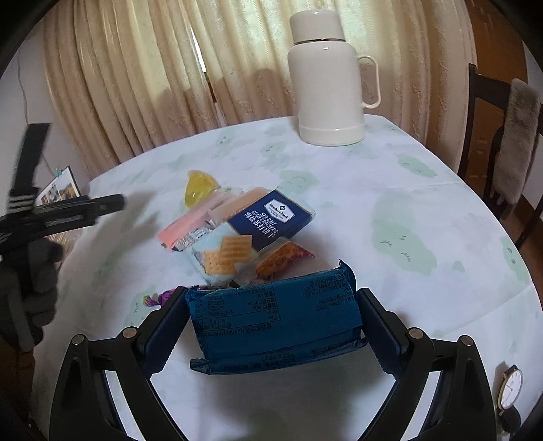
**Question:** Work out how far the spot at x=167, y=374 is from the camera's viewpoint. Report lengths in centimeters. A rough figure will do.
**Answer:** 11 centimeters.

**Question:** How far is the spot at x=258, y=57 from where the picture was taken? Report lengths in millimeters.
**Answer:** The spot at x=258, y=57 sits about 654 millimeters away.

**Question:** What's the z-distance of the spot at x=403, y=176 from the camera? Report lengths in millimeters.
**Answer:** Looks like 223 millimeters.

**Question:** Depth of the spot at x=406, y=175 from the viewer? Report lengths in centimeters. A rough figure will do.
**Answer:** That's 22 centimeters.

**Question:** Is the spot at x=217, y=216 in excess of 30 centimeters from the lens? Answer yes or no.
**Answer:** No.

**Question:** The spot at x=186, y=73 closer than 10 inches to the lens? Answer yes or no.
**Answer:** No.

